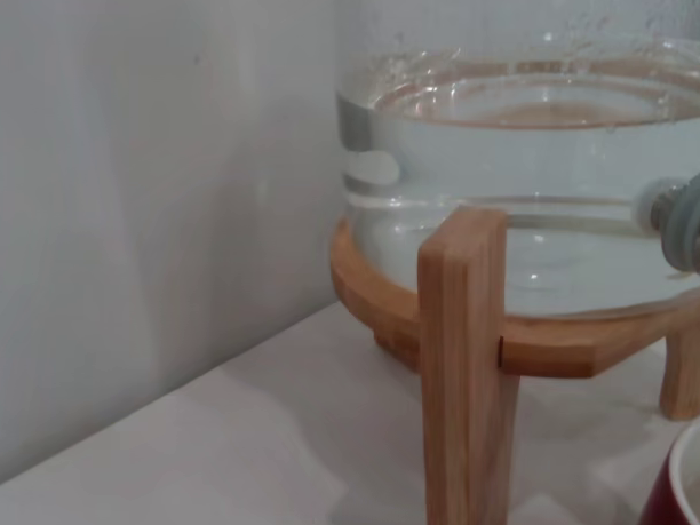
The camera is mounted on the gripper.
1. Camera-to-faucet at pixel [685, 227] range?
[1] 43.0 cm
[2] 8.9 cm
[3] 19.6 cm
3
2. Camera-wise, pixel [341, 269] or pixel [167, 263], which is closer?
[1] pixel [341, 269]
[2] pixel [167, 263]
1
3. Depth estimate for pixel [685, 293], please.
[1] 34.8 cm
[2] 21.6 cm
2
4. Which one is more distant from the lens: pixel [364, 277] or pixel [227, 267]?
[1] pixel [227, 267]
[2] pixel [364, 277]
1
5. how much behind pixel [60, 165] is pixel [647, 376]
[1] 3.5 cm
[2] 5.1 cm
2
6. Taking depth into account, what's the distance between the faucet at pixel [685, 227] and pixel [685, 293]?
[1] 1.6 cm
[2] 3.0 cm
2
